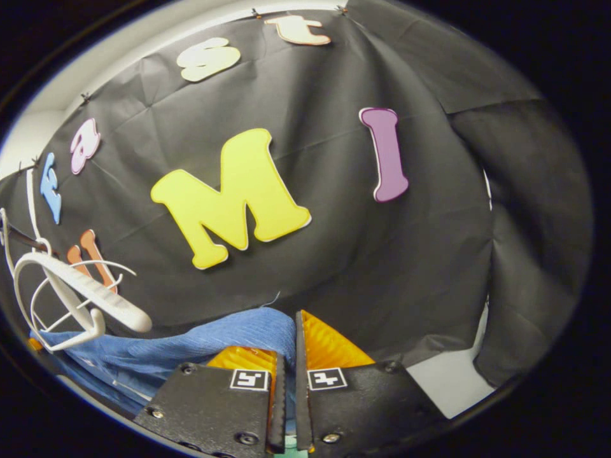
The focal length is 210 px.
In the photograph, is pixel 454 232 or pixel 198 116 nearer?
pixel 198 116

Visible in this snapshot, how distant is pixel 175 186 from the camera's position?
0.416 meters

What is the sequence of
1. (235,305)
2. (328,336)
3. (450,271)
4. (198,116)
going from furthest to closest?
(450,271) → (235,305) → (198,116) → (328,336)

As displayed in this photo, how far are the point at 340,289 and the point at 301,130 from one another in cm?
50.2

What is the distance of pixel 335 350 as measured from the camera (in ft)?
0.277

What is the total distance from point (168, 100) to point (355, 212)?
25.58 inches

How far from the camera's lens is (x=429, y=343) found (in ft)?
2.661

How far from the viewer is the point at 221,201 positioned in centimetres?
43.8

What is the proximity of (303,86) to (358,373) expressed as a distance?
62.6 cm

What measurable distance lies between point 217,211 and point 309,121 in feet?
1.107

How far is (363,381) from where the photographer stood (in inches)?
2.10

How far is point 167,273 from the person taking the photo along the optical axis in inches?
18.75

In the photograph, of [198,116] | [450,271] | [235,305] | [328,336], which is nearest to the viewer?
[328,336]

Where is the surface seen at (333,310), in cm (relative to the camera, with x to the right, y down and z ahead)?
(9.6, 29.7, 60.6)

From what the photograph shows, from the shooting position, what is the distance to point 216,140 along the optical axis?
0.422 m

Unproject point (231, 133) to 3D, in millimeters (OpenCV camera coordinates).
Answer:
(-174, -266, 425)

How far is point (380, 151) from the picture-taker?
0.470 metres

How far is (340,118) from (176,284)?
0.690 m

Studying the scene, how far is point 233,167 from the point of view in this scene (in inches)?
16.75

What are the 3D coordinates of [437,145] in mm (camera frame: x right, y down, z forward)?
(411, -289, 481)

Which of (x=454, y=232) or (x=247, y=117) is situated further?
(x=454, y=232)

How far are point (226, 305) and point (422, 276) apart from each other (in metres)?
0.663

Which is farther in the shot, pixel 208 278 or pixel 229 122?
pixel 208 278
